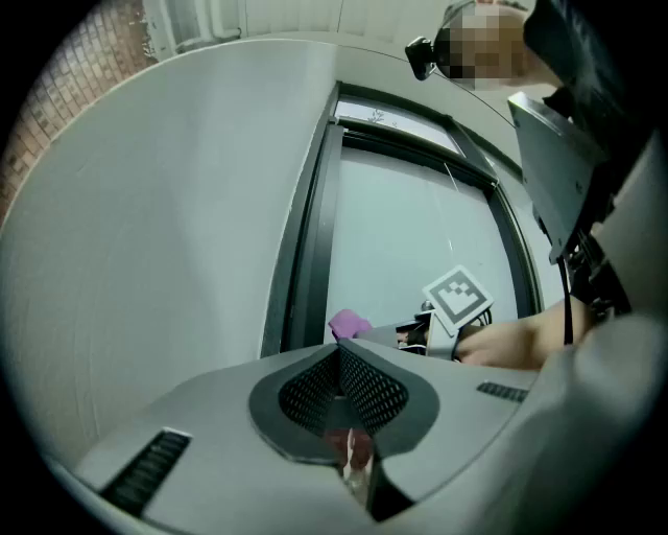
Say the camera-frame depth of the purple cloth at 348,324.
24.2 centimetres
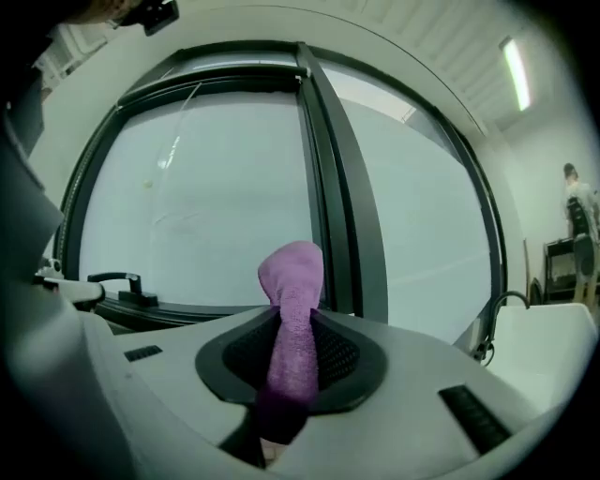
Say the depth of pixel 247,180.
32.4 centimetres
